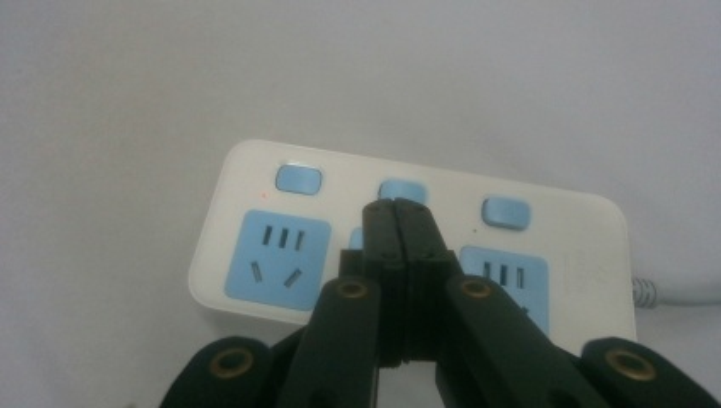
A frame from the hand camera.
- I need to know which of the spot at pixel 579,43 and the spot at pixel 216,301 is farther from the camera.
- the spot at pixel 579,43
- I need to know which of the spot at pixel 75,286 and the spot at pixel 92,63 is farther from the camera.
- the spot at pixel 92,63
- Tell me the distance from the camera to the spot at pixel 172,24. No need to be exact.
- 8 inches
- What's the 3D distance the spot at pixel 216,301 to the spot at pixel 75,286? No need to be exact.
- 3 inches
